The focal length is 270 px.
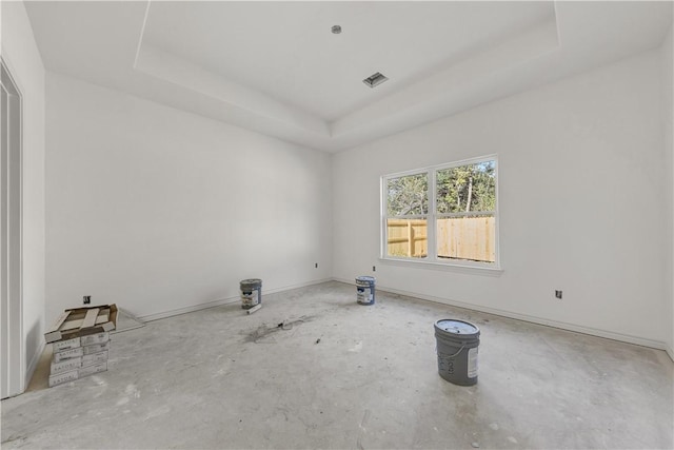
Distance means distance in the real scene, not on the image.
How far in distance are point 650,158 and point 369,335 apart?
3392 millimetres

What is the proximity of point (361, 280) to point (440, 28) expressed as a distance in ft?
10.8

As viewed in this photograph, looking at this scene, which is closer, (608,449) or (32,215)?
(608,449)

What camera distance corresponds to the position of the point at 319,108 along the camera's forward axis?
4.48 m

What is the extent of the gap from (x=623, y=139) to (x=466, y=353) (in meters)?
2.86

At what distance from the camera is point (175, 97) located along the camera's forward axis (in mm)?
3514

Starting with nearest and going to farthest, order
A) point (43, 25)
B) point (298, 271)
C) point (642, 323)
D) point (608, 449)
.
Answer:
point (608, 449), point (43, 25), point (642, 323), point (298, 271)

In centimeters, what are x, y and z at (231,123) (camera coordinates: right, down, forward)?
(-174, -166, 438)

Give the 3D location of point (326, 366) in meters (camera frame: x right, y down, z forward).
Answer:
(-0.09, 1.26, 2.37)

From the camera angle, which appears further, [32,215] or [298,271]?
[298,271]

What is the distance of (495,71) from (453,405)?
3.37 meters

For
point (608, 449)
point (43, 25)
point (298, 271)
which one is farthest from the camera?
point (298, 271)

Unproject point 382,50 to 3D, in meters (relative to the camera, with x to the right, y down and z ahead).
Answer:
(0.53, -2.02, 3.07)

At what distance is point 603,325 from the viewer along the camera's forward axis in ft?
9.53

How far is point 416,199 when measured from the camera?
473 centimetres

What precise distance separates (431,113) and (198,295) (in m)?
4.47

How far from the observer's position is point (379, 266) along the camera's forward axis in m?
5.16

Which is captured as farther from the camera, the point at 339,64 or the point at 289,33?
the point at 339,64

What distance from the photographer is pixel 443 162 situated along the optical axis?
423 centimetres

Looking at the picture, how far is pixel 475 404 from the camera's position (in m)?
1.87

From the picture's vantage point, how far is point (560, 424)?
5.48 feet

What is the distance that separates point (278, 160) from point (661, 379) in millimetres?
5356

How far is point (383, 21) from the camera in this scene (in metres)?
2.66
